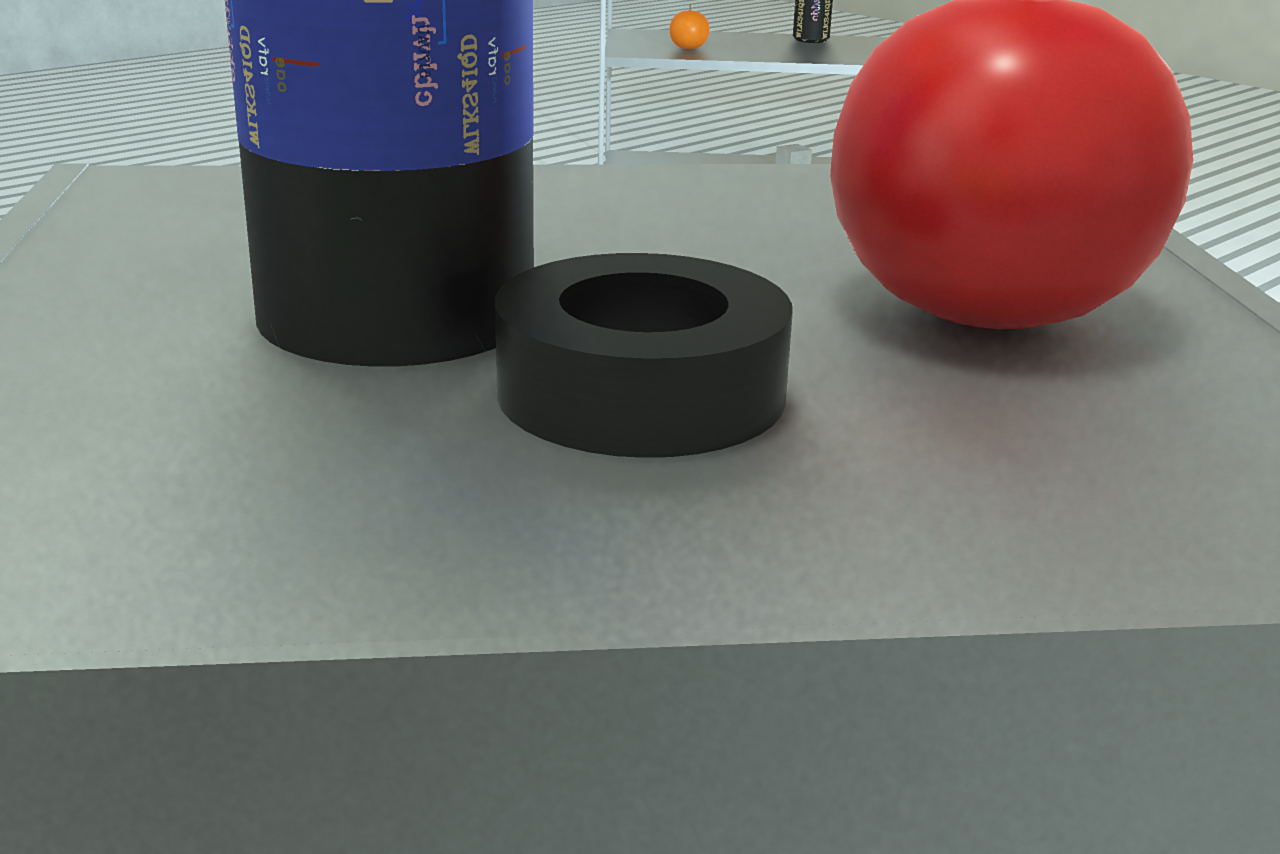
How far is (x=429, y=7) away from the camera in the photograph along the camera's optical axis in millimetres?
260

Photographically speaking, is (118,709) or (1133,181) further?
(1133,181)

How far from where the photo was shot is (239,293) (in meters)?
0.32

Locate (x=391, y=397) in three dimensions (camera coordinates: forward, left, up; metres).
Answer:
(0.274, 0.047, 0.006)

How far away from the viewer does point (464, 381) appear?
0.28m

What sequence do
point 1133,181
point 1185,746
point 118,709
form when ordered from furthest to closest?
point 1133,181 > point 1185,746 > point 118,709

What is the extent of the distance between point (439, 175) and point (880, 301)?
4.32 inches

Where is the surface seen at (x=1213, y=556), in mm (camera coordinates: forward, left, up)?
(228, -91, -21)

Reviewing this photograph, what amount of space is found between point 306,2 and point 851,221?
0.12 metres

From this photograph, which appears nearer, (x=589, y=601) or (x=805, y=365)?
(x=589, y=601)

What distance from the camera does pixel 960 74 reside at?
0.28 metres

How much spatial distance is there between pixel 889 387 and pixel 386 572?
0.376ft

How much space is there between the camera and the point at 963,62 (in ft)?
0.92

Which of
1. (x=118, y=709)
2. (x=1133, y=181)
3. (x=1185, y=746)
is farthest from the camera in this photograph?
(x=1133, y=181)

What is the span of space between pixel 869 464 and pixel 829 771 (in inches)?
2.41

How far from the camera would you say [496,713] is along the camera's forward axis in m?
0.20

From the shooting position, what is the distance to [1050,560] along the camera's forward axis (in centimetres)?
22.5

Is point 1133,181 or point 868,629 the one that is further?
point 1133,181

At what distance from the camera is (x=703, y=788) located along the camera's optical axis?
0.697ft

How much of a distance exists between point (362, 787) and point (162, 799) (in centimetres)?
2.8

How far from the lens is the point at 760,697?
0.677ft

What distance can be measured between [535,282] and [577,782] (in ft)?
0.35

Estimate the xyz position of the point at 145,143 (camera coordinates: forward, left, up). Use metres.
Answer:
(2.475, 0.852, 0.488)
